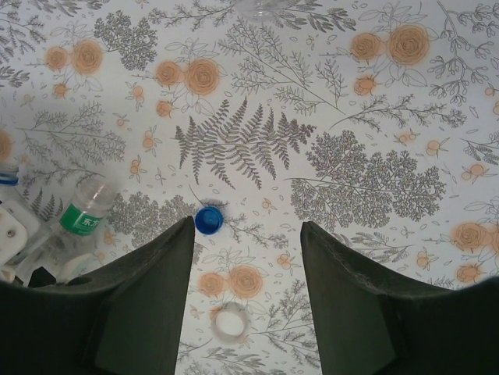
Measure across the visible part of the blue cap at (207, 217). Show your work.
Actual size ≈ 3.1 cm
Edge pixels: (202, 207), (215, 232)
Apparent size = √((215 − 202)² + (232 − 207)²) = 28 px
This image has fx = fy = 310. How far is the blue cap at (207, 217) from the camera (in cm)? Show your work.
Depth = focal length × actual size / apparent size = 310 × 3.1 / 28 = 34.3 cm
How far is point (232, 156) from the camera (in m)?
0.34
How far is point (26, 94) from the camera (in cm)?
38.4
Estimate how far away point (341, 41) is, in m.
0.32
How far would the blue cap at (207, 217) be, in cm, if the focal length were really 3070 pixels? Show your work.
Depth = focal length × actual size / apparent size = 3070 × 3.1 / 28 = 339.9 cm
